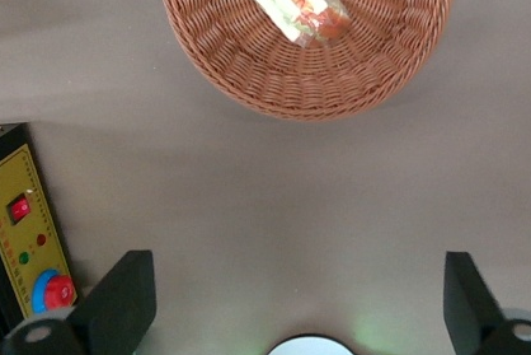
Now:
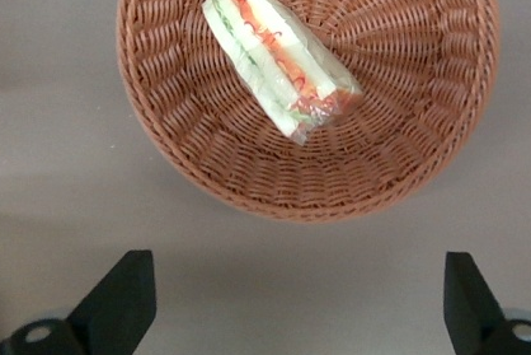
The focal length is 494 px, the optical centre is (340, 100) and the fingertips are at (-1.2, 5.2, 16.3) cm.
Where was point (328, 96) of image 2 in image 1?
[322, 12]
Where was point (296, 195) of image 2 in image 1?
[300, 100]
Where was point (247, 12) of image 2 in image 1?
out of view
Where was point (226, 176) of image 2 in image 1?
[246, 85]
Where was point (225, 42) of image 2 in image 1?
out of view
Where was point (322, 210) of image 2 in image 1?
[319, 111]
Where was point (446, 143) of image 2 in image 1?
[415, 56]
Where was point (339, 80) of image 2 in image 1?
[331, 3]
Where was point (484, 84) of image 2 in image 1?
[443, 9]
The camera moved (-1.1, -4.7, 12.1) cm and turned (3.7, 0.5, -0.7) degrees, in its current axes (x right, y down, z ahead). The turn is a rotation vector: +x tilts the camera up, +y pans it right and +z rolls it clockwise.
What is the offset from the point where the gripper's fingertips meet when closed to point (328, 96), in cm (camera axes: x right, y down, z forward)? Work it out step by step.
Match in image 1: (322, 12)
Lens distortion: small
Without the rotation = (322, 12) rotated by (-3.7, -0.5, 0.7) degrees = (319, 44)
Disparity in y = 44 - 96 = -52 px
Pixels from centre = 44 - 100 = -56 px
Depth = (focal length * move down - pixels from centre * move ahead) / disparity = (494 * (-4.7) - (-56) * 12.1) / (-52) = (-2321.8 - (-677.6)) / (-52) = -1644.2 / (-52) = 31.6 cm
Right of the camera = (x - centre x) * depth / focal length = (328 - 340) * 31.6 / 494 = -0.8 cm
Down from the camera = (y - centre y) * depth / focal length = (96 - 100) * 31.6 / 494 = -0.3 cm
Offset = (right, down, depth) - fingertips = (-0.8, -0.3, 31.6) - (-1.2, 5.2, 16.3) = (0.4, -5.5, 15.3) cm
Between the fingers? no
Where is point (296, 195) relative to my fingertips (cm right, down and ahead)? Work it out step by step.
Match in image 1: (300, 100)
Lens distortion: small
Without the rotation = (300, 100) rotated by (-3.7, -0.5, 0.7) degrees = (295, 131)
Disparity in y = 131 - 195 = -64 px
Pixels from centre = 131 - 100 = 31 px
Depth = (focal length * move down - pixels from centre * move ahead) / disparity = (494 * (-4.7) - 31 * 12.1) / (-64) = (-2321.8 - 375.1) / (-64) = -2696.9 / (-64) = 42.1 cm
Right of the camera = (x - centre x) * depth / focal length = (296 - 340) * 42.1 / 494 = -3.7 cm
Down from the camera = (y - centre y) * depth / focal length = (195 - 100) * 42.1 / 494 = 8.1 cm
Offset = (right, down, depth) - fingertips = (-3.7, 8.1, 42.1) - (-1.2, 5.2, 16.3) = (-2.5, 2.9, 25.8) cm
Between the fingers? no
